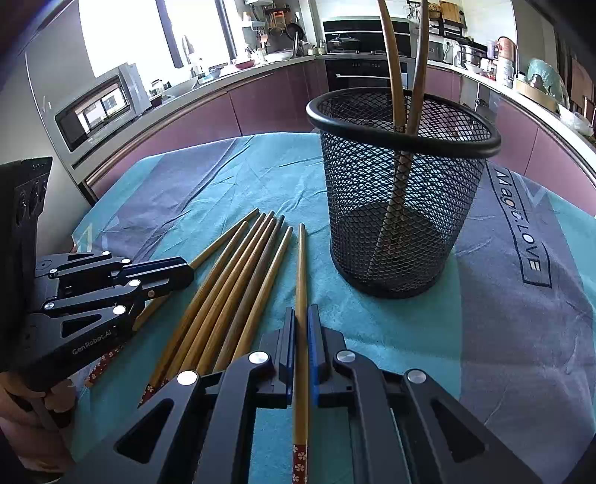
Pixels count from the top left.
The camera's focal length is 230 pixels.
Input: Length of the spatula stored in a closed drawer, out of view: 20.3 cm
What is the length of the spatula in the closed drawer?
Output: 20.3 cm
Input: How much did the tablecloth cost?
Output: I can't tell the tablecloth's price from a photo.
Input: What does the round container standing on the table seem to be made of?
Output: It seems to be made of black metal mesh.
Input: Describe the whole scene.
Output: A black gripper reaches over a table covered with a blue and purple cloth, with a chopstick between its jaws and more chopsticks lying beside it. A black mesh cup holding a couple of sticks stands nearby. Behind the table is a kitchen with purple cabinets, a light countertop and a bright window.
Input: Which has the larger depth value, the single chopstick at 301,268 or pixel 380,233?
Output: The single chopstick at 301,268 is more distant.
